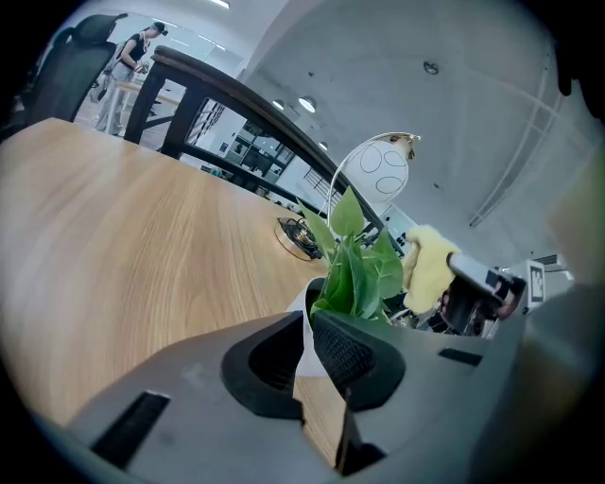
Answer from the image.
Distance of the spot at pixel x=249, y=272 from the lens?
~8.7 in

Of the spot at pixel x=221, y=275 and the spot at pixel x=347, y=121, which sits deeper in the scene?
The spot at pixel x=347, y=121

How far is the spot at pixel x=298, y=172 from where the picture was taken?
~303.5 in

